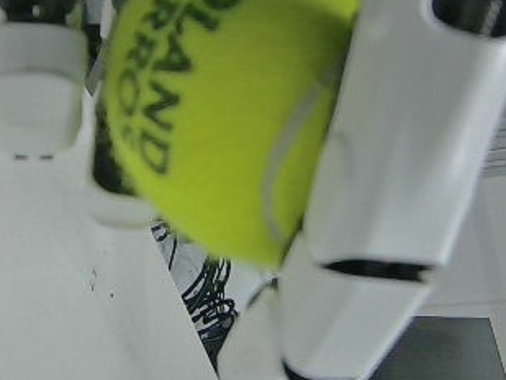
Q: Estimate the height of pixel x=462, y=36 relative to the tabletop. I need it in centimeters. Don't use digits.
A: Twenty-nine centimetres
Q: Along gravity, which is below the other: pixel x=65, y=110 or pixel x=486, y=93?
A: Pixel x=65, y=110
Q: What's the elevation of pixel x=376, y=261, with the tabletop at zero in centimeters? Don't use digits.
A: Twenty-eight centimetres
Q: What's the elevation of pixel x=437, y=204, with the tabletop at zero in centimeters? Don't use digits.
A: Twenty-eight centimetres
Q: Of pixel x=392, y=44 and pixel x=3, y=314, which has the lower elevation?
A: Pixel x=3, y=314
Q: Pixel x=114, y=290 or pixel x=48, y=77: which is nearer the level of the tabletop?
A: Pixel x=114, y=290
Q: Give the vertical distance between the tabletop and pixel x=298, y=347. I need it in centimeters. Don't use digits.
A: Twenty-six centimetres
